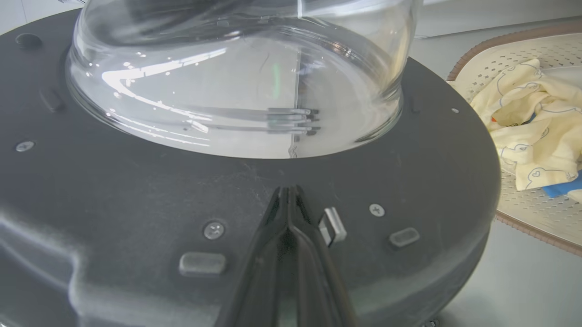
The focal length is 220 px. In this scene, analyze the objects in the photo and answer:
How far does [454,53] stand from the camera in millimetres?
482

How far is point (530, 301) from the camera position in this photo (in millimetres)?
363

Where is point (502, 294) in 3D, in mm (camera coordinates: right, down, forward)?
(399, 249, 404)

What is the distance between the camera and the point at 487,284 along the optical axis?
1.408 ft

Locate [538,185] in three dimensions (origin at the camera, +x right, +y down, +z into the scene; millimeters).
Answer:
(372, 34, 322)

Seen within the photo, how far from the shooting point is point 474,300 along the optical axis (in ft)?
1.458

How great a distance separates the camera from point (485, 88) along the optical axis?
13.91 inches

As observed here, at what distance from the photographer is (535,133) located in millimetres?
307

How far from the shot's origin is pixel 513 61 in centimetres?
29.9

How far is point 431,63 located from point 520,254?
434 millimetres

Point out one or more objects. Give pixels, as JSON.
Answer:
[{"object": "glass bowl", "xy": [236, 81]}]

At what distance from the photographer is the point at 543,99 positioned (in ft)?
0.996
